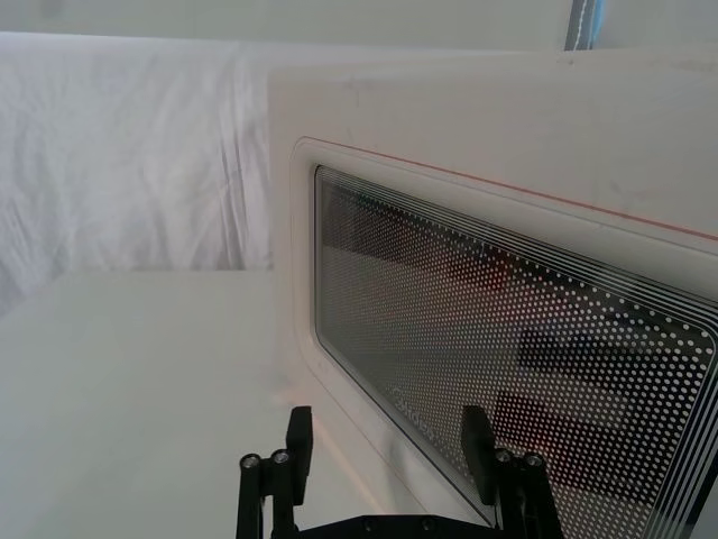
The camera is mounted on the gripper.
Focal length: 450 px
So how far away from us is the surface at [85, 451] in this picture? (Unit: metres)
0.323
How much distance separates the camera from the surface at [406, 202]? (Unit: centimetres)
20.5
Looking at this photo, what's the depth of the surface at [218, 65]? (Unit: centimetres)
59.8
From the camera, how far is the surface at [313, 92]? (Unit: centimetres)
25.0
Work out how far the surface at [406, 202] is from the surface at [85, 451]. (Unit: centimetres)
30.1
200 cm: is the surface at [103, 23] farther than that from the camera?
No
